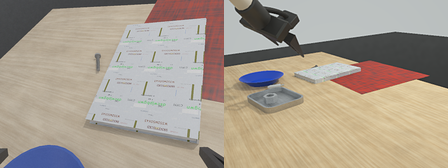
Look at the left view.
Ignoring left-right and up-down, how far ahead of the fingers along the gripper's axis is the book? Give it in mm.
approx. 142 mm
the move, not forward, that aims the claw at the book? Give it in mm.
right 54 mm / up 12 mm
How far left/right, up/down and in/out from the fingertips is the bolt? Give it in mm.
left 33 mm / up 41 mm / forward 226 mm
